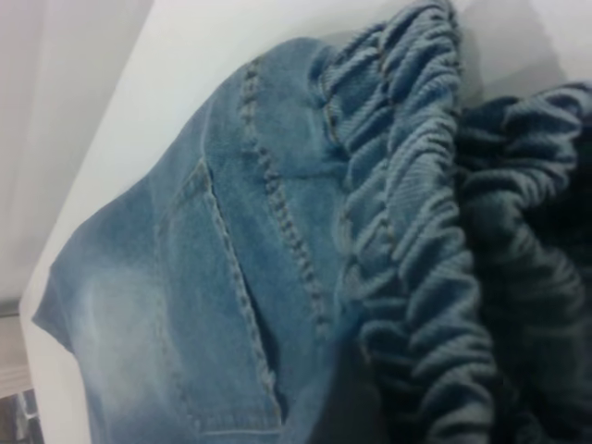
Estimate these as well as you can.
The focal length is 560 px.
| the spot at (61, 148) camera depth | 0.569 metres |
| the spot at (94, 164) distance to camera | 0.530 metres |
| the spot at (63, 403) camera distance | 0.762 metres |
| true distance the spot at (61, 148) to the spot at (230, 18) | 0.355 metres |
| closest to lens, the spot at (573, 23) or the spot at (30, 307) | the spot at (573, 23) |
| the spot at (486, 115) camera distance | 0.150 metres |
